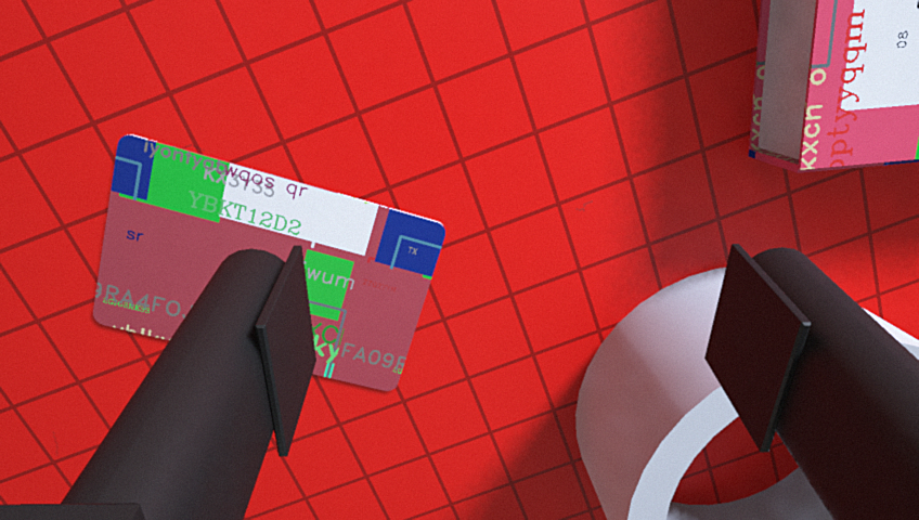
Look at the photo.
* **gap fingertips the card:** 9.7 centimeters
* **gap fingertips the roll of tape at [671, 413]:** 6.9 centimeters
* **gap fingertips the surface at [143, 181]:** 11.4 centimeters
